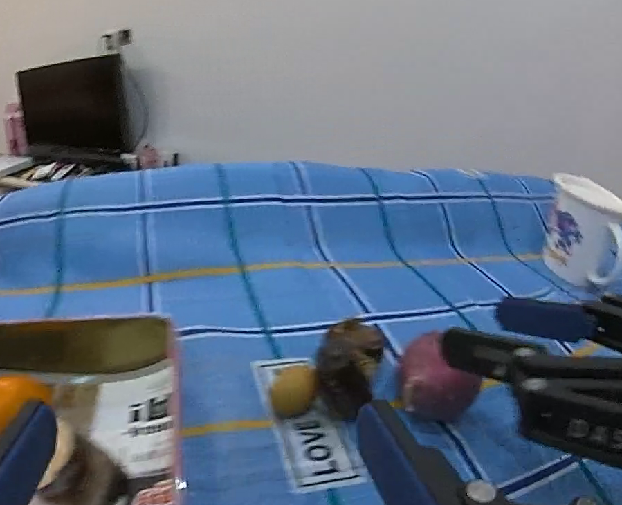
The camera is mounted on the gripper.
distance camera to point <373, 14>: 48.1 inches
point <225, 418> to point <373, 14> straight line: 53.4 inches
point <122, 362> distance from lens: 8.9 inches
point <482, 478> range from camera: 7.4 inches
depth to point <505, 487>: 7.2 inches
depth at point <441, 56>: 47.3 inches
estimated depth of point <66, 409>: 7.8 inches
